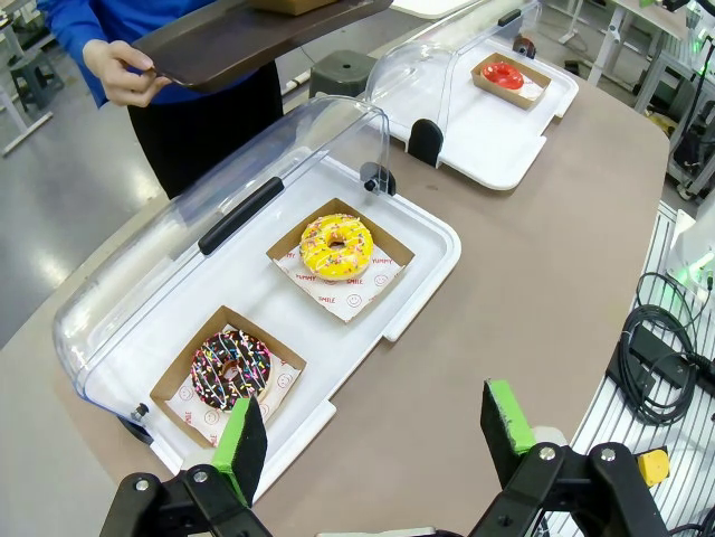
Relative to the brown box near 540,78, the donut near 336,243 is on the left in the image.
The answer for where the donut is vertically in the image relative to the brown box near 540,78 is down.
